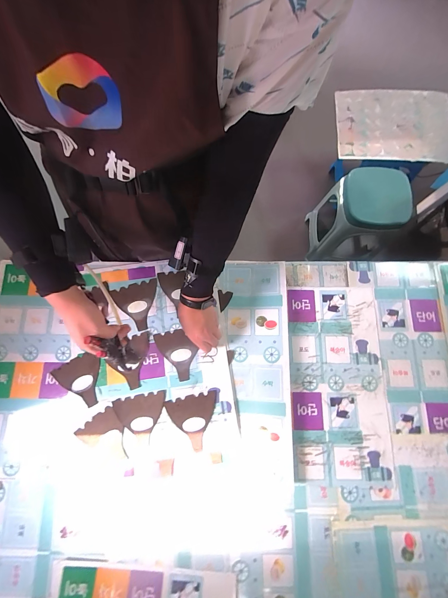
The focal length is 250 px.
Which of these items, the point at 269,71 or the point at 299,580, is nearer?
the point at 269,71

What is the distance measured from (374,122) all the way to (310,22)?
4.629 ft

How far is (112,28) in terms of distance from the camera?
18.5 centimetres

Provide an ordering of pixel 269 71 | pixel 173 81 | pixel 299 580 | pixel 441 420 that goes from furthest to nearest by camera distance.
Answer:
pixel 441 420, pixel 299 580, pixel 269 71, pixel 173 81

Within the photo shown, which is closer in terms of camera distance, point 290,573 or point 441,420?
point 290,573

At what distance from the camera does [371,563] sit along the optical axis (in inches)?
21.18

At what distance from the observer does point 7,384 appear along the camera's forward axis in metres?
0.617

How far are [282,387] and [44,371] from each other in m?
0.586

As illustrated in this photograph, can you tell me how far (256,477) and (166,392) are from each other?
275 millimetres

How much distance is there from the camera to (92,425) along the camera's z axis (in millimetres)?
589

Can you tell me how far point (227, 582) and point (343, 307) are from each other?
671mm

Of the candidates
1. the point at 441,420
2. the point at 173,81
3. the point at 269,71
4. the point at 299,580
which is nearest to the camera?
the point at 173,81

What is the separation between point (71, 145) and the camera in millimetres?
297

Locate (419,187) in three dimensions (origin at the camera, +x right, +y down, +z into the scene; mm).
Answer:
(1074, -615, 1377)

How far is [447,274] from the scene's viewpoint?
2.398 ft

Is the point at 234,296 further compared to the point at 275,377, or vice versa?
the point at 234,296

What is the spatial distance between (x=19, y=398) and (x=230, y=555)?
0.601 m

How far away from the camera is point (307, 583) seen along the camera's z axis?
0.526 meters

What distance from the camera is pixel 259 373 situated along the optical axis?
615 millimetres

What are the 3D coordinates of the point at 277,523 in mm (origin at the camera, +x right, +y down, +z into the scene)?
(119, 494, 551)

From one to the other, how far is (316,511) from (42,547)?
0.599 metres

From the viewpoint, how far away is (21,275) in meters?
0.673

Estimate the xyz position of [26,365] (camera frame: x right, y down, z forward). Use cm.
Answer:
(-49.3, 16.7, 62.6)
